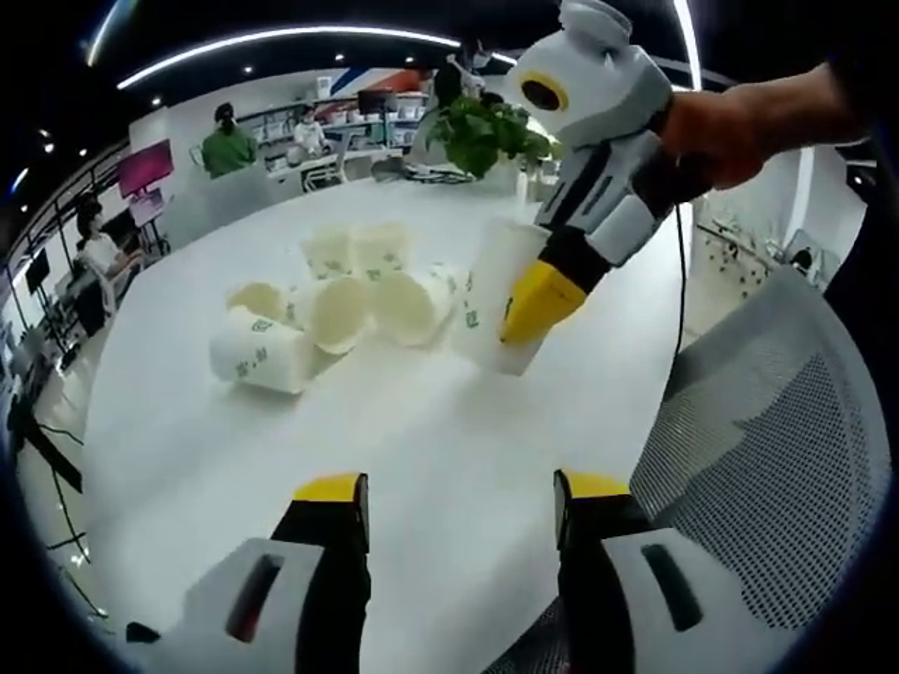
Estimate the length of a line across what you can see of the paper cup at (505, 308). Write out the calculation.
True size ≈ 8.3 cm
Edges: (488, 368), (530, 225)
Apparent size = √((530 − 488)² + (368 − 225)²) = 149 px
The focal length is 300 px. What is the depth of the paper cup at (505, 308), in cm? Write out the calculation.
Depth = focal length × true size / apparent size = 300 × 8.3 / 149 = 16.7 cm
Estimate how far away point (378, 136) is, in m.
3.36
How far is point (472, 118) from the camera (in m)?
0.61
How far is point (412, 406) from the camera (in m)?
0.23
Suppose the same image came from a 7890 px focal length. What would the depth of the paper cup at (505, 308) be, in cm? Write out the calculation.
Depth = focal length × true size / apparent size = 7890 × 8.3 / 149 = 439.5 cm
